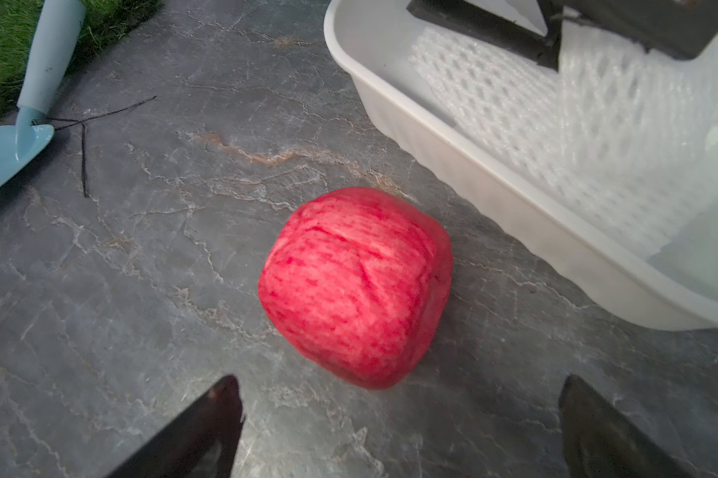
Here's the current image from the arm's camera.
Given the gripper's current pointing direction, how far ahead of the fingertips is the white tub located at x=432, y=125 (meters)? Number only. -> 0.073
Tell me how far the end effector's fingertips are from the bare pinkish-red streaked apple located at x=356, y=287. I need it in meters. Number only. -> 0.032
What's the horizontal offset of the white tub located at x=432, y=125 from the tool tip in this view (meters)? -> right by 0.014
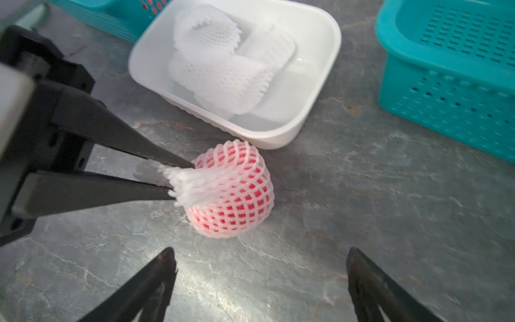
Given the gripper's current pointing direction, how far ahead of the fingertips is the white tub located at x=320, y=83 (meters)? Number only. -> 0.126
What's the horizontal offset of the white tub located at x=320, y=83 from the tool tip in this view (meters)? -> right by 0.059
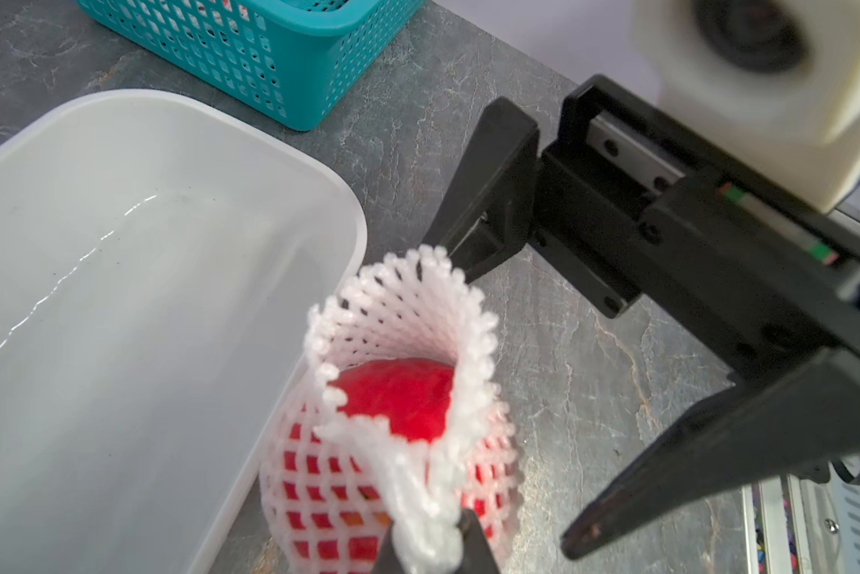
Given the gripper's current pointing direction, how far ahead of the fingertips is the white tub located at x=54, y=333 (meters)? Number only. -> 0.113
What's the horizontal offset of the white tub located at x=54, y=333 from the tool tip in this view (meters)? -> left by 0.196
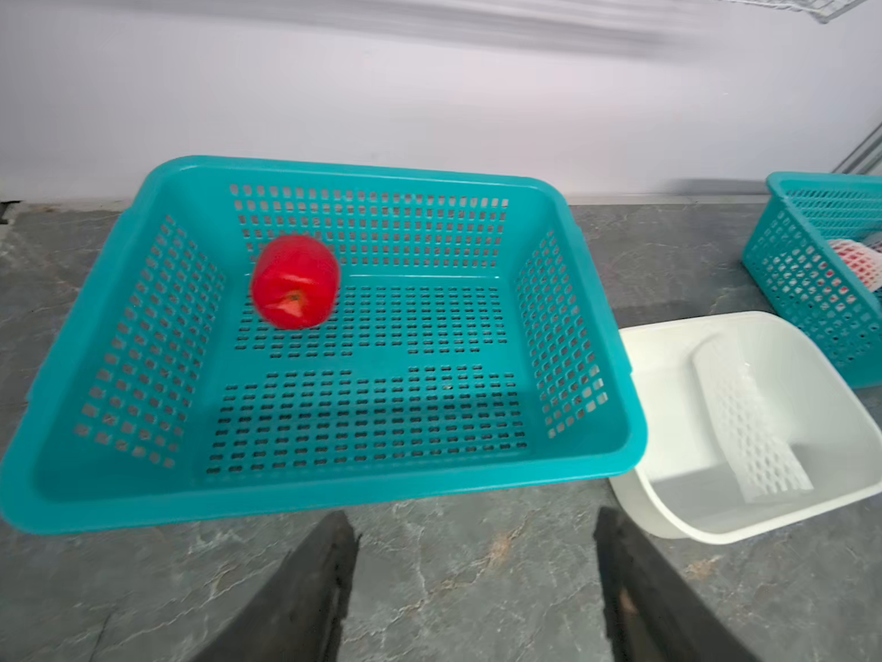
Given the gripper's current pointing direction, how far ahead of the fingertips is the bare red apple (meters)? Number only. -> 0.230
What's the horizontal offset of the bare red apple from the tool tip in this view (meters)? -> left by 0.139
